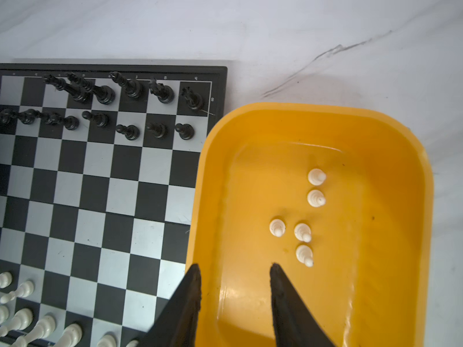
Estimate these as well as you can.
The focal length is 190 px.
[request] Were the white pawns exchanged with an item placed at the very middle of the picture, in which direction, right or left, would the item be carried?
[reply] right
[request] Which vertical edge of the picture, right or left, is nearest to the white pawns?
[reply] right
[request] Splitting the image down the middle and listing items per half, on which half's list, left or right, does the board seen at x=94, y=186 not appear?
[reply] right
